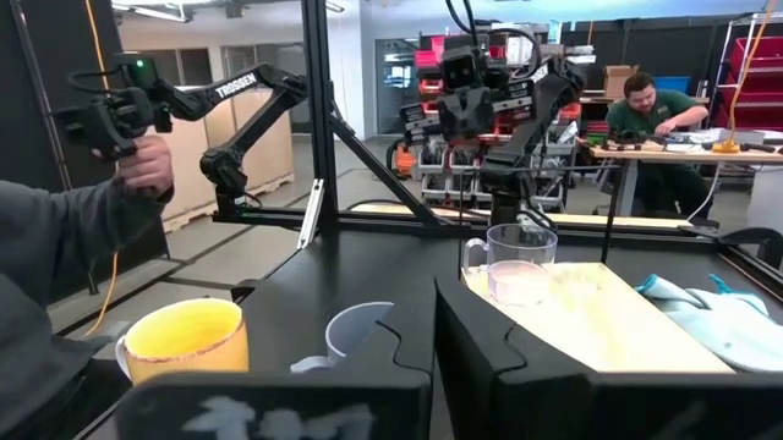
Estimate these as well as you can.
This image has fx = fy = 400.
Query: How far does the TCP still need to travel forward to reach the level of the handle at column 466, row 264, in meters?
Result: 0.390
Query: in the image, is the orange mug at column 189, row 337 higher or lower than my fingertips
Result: lower
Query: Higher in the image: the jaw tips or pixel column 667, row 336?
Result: the jaw tips
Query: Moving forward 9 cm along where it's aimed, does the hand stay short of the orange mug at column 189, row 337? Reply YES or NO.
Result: YES
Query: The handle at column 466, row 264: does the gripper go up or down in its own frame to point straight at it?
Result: down
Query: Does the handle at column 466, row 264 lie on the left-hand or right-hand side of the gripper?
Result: right
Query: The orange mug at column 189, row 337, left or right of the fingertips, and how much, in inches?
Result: left 7.2
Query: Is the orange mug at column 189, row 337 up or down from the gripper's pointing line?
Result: down
